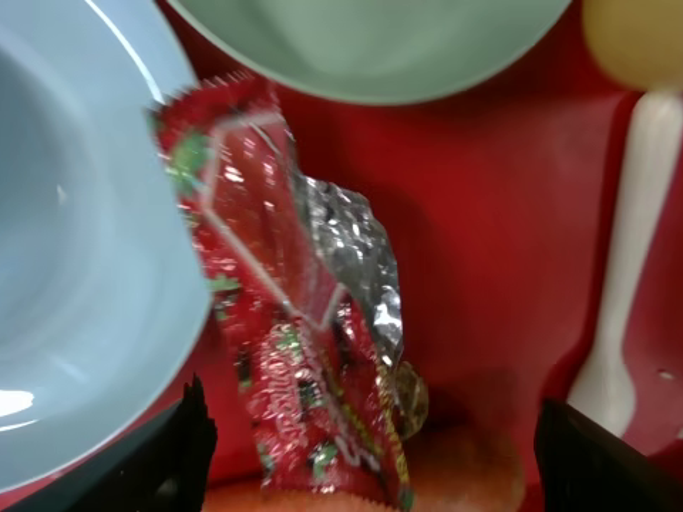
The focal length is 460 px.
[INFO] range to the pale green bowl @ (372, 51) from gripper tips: 117 mm
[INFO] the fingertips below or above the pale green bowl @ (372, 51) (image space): Below
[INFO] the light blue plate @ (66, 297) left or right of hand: Left
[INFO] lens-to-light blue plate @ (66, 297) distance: 149 mm
